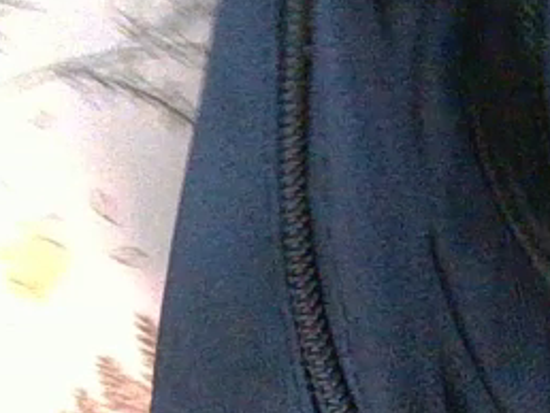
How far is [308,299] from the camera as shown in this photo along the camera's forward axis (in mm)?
109

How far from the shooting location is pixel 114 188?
18.9 centimetres

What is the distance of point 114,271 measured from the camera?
0.189 meters

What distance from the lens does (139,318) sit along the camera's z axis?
0.191m

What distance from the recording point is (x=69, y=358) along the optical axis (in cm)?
18.8

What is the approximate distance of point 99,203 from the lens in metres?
0.188

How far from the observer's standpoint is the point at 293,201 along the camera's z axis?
108mm

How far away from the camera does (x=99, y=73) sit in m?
0.187

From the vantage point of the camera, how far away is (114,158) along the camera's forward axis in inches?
7.42
